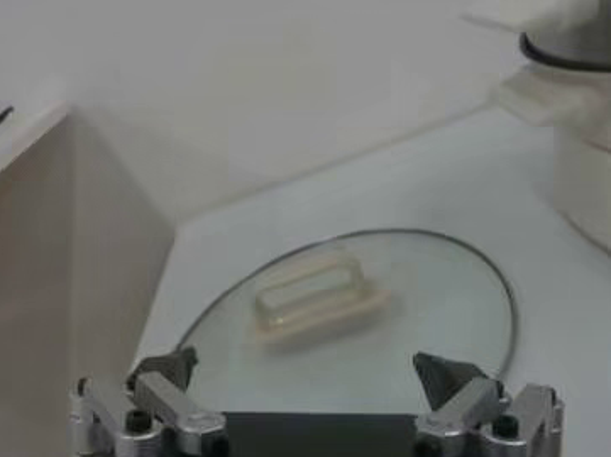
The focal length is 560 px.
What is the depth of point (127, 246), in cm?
77.6
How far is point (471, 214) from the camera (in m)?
0.509
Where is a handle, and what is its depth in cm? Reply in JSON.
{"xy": [537, 5], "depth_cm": 30.6}
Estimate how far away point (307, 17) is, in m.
0.644
